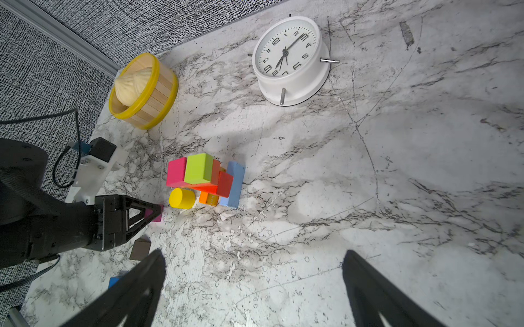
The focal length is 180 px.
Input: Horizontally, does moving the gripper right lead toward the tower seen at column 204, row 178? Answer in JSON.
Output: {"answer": false}
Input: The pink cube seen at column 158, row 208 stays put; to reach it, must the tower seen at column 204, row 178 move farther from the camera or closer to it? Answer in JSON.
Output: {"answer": "farther"}
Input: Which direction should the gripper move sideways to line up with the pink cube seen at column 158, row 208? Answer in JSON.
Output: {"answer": "left"}
